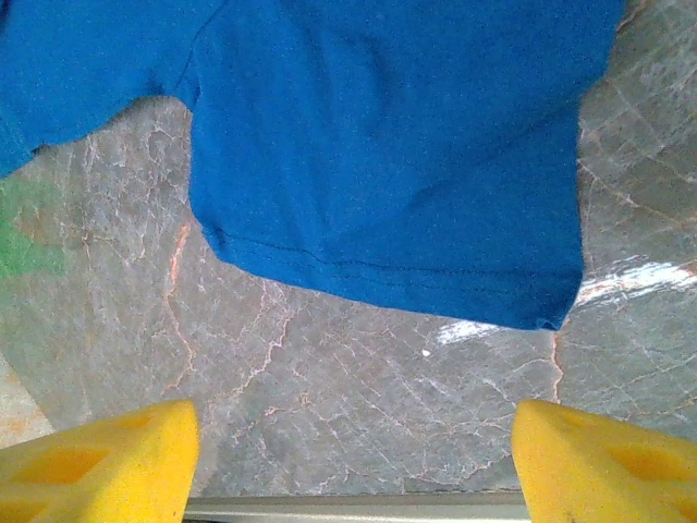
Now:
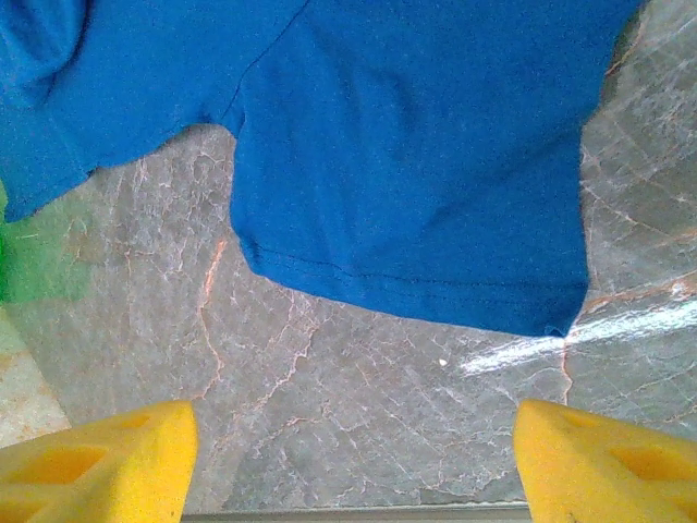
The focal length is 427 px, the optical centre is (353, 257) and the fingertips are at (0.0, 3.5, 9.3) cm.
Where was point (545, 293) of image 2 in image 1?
[537, 282]
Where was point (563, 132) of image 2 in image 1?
[561, 103]
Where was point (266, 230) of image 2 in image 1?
[230, 214]
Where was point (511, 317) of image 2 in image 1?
[499, 308]
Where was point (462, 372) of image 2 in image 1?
[446, 362]
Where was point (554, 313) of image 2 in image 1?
[547, 304]
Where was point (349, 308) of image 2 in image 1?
[324, 297]
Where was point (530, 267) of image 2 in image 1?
[521, 254]
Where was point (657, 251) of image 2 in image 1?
[660, 236]
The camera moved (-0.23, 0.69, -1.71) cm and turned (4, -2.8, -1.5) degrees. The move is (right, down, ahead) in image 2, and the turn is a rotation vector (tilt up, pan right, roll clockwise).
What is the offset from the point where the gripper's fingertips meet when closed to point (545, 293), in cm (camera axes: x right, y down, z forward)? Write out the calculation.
Match in image 1: (537, 282)
Lens distortion: small
Corrected for the turn = (537, 282) rotated by (-4, 2.8, 1.5) degrees = (563, 318)
Shift in y = 318 − 293 = 25 px
Pixels from centre = 318 − 257 = 61 px
Depth = (focal length × move down − pixels from centre × move ahead) ÷ shift = (427 × 0.69 − 61 × (-1.71)) ÷ 25 = (294.63 − (-104.31)) ÷ 25 = 398.94 ÷ 25 = 16.0 cm
Right of the camera = (x − centre x) × depth ÷ focal length = (545 − 353) × 16.0 ÷ 427 = 7.2 cm
Down from the camera = (y − centre y) × depth ÷ focal length = (293 − 257) × 16.0 ÷ 427 = 1.3 cm
Offset = (right, down, depth) − fingertips = (7.2, 1.3, 16.0) − (0.0, 3.5, 9.3) = (7.2, -2.2, 6.7) cm
Between the fingers? no
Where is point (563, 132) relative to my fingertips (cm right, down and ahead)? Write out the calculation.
Match in image 1: (561, 103)
Lens distortion: small
Corrected for the turn = (561, 103) rotated by (-4, 2.8, 1.5) degrees = (586, 138)
Shift in x = 586 − 563 = 23 px
Pixels from centre = 586 − 353 = 233 px
Depth = (focal length × move right − pixels from centre × move ahead) ÷ shift = (427 × (-0.23) − 233 × (-1.71)) ÷ 23 = (-98.21 − (-398.43)) ÷ 23 = 300.22 ÷ 23 = 13.1 cm
Right of the camera = (x − centre x) × depth ÷ focal length = (563 − 353) × 13.1 ÷ 427 = 6.4 cm
Down from the camera = (y − centre y) × depth ÷ focal length = (132 − 257) × 13.1 ÷ 427 = -3.8 cm
Offset = (right, down, depth) − fingertips = (6.4, -3.8, 13.1) − (0.0, 3.5, 9.3) = (6.4, -7.3, 3.8) cm
Between the fingers? no
